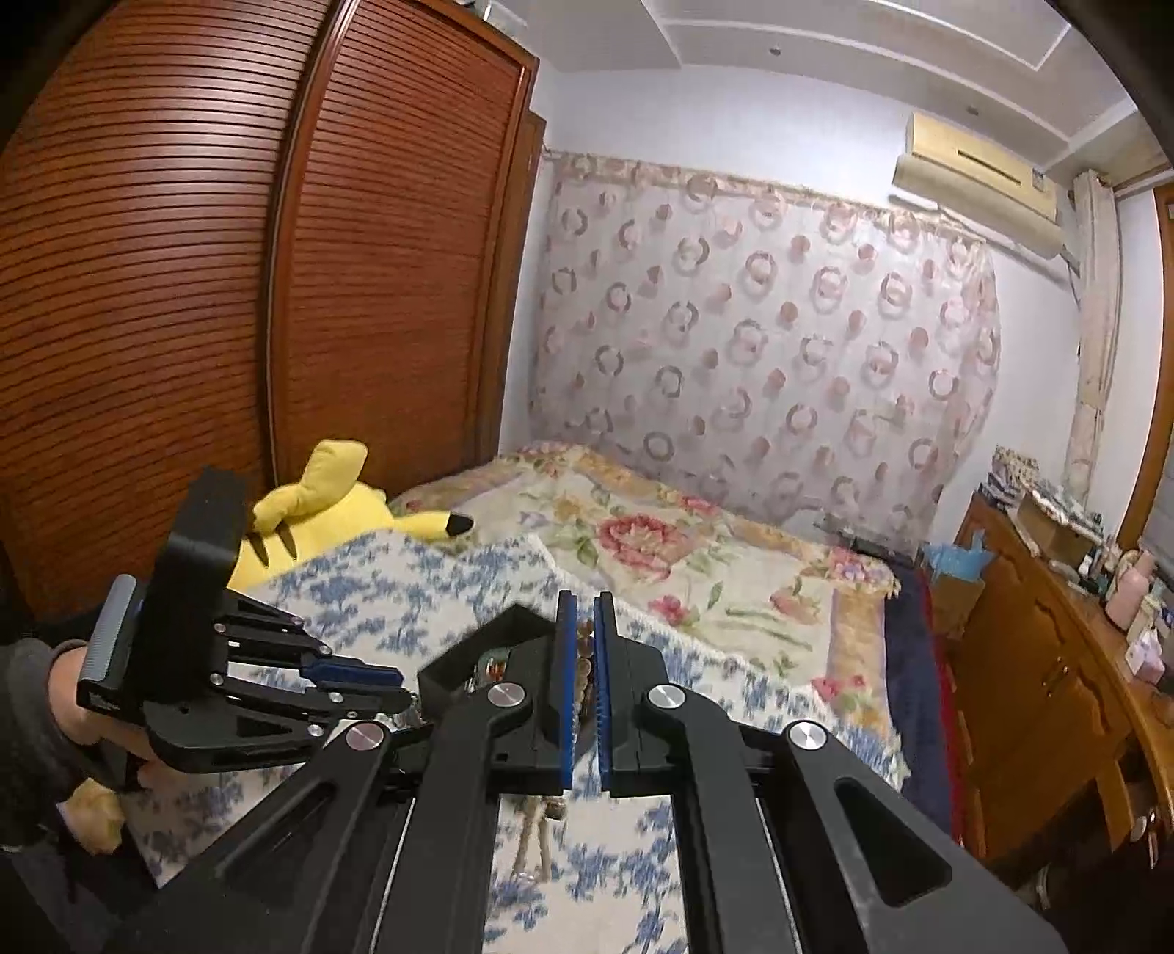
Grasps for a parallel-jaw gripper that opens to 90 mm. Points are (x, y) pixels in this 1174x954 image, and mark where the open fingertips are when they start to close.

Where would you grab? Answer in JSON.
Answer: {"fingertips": [[492, 825], [558, 847]]}

